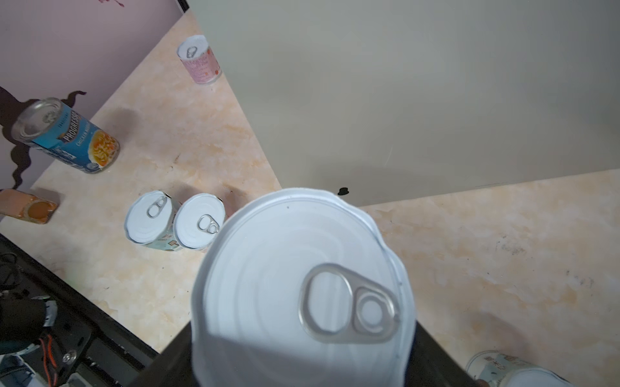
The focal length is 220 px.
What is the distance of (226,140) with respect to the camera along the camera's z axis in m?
0.427

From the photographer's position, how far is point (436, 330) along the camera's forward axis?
0.259 metres

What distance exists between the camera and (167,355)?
63 millimetres

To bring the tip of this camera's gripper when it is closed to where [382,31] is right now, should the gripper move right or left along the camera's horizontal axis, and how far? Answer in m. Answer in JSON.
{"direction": "right", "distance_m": 0.042}

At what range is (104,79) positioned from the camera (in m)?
0.574

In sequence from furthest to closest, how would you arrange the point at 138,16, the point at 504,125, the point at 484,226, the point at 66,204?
the point at 138,16 > the point at 66,204 > the point at 484,226 > the point at 504,125

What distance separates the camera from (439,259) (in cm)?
28.9

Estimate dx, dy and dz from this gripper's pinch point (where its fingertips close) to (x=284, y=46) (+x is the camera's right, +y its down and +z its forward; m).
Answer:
(-0.007, -0.116, 0.017)

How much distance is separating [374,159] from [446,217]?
0.577ft

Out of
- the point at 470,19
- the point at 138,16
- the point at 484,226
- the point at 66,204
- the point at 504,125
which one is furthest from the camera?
the point at 138,16

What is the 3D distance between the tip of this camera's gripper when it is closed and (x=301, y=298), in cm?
2.5

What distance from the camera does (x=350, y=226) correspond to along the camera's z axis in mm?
85

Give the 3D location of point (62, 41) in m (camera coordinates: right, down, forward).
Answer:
(-0.539, -0.300, 0.489)

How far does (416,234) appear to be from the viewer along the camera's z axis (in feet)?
1.000

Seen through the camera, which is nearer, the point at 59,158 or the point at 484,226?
the point at 484,226

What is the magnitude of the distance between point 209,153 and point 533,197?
520mm

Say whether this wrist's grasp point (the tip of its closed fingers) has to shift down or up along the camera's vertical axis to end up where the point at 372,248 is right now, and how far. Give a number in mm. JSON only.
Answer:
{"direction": "up", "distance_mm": 28}

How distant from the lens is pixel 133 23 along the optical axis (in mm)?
597

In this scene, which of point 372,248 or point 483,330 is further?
point 483,330

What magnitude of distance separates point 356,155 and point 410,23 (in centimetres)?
11.0

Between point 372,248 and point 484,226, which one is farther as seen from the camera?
point 484,226

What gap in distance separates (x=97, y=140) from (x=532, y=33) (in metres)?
0.593

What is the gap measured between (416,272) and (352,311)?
264mm

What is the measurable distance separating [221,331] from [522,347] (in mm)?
345

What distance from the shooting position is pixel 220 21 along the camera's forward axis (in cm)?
9.9

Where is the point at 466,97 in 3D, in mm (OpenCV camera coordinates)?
(118, -57, 154)

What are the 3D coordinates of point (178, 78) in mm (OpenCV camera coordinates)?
(-296, -236, 526)
